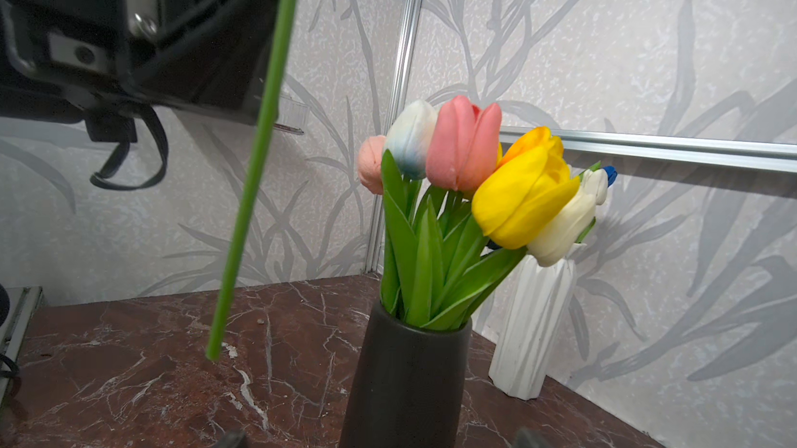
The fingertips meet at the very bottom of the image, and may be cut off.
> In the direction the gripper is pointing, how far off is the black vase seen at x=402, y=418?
approx. 0.082 metres
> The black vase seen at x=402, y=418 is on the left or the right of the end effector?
right
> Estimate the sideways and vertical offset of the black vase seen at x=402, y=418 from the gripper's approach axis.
right: 0.018 metres, then down: 0.092 metres
